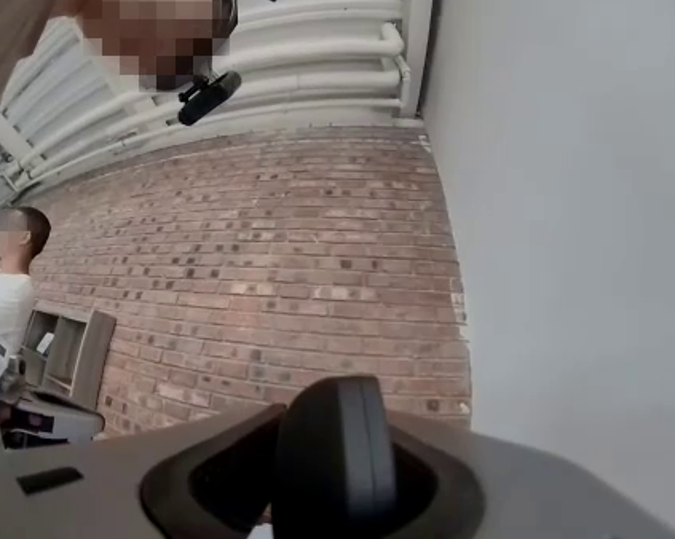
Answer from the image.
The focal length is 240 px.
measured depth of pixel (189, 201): 110 cm
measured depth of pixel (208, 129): 135 cm
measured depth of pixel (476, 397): 64 cm
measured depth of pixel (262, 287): 86 cm
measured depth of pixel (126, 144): 130 cm
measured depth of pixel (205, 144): 136 cm
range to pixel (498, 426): 50 cm
